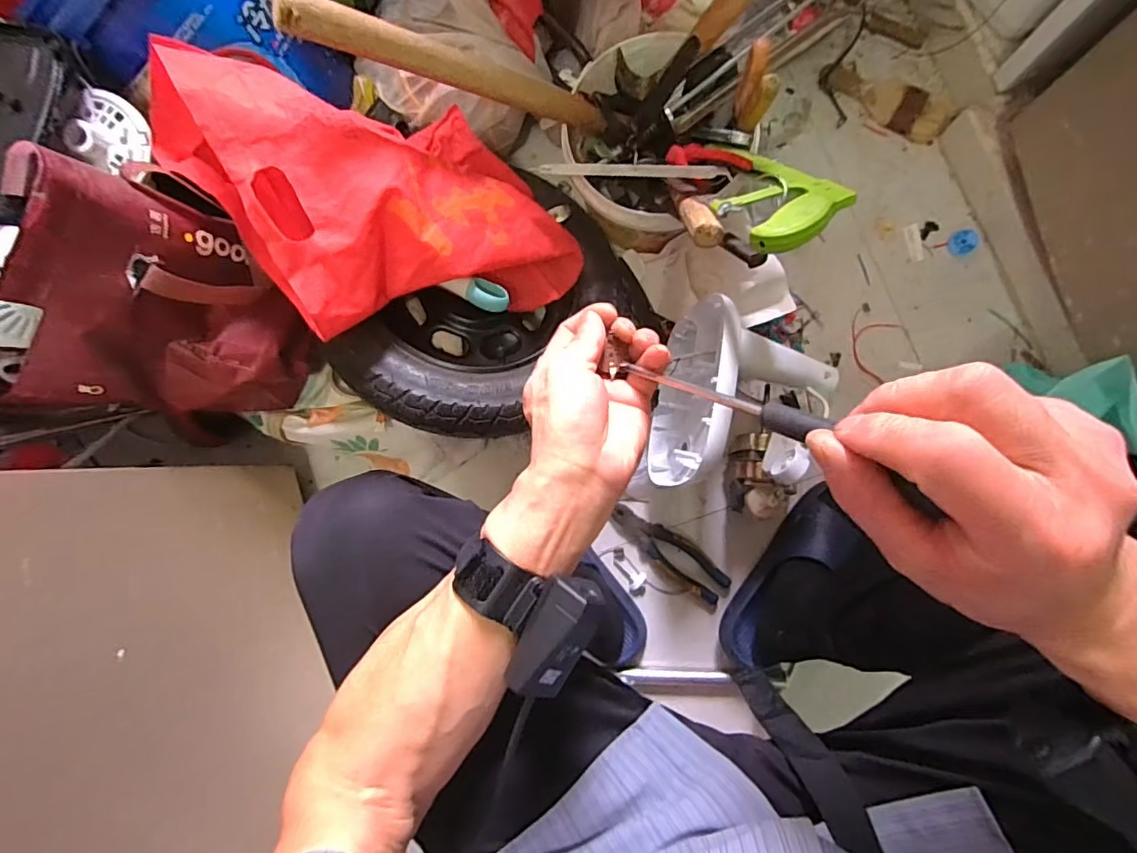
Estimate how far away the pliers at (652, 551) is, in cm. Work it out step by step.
Edges: (616, 506), (725, 594)
Real size across the line of sight ≈ 19.5 cm
Apparent size = √((725 − 616)² + (594 − 506)²) = 140 px
Focal length ≈ 530 px
Distance = focal length × real size / apparent size = 530 × 19.5 / 140 = 73.8 cm
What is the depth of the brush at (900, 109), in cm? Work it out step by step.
Edges: (828, 81), (947, 126)
Real size across the line of sight ≈ 17.6 cm
Apparent size = √((947 − 828)² + (126 − 81)²) = 127 px
Distance = focal length × real size / apparent size = 530 × 17.6 / 127 = 73.4 cm
